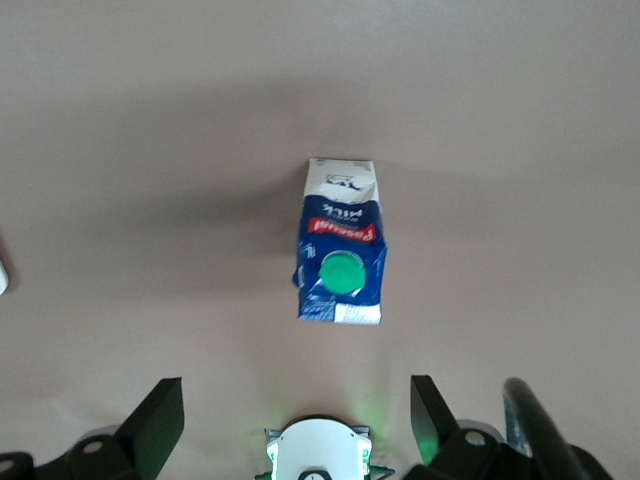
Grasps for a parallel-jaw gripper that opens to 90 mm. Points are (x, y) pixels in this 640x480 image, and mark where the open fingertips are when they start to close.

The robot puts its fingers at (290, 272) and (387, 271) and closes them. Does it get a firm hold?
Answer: Yes

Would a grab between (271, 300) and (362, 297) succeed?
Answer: No

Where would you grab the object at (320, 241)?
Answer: [[284, 259], [392, 270]]

